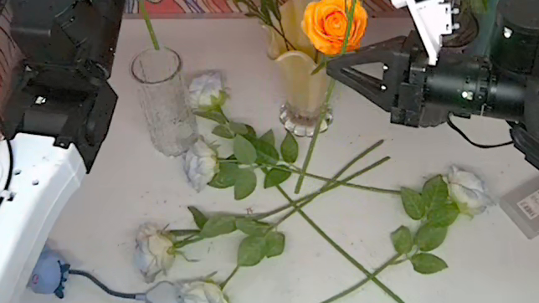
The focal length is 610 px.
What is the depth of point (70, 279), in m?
0.880
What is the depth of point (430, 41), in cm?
56.5
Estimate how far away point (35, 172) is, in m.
0.491
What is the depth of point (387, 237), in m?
0.936
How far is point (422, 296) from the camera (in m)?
0.875
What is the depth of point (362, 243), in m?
0.929
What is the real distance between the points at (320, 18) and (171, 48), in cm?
32.8
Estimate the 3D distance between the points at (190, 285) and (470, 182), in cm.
43.8
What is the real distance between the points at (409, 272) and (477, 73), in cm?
44.7
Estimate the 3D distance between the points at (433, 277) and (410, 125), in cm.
43.1
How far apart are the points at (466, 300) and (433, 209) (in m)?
0.137
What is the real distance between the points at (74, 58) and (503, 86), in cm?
38.2
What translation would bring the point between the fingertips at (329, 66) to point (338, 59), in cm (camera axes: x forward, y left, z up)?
-1.2, -0.9, 0.7
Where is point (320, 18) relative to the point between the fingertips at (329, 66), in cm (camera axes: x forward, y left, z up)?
4.0, 0.8, 5.3
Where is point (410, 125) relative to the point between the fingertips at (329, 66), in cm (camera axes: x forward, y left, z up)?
-6.0, -7.2, -5.5
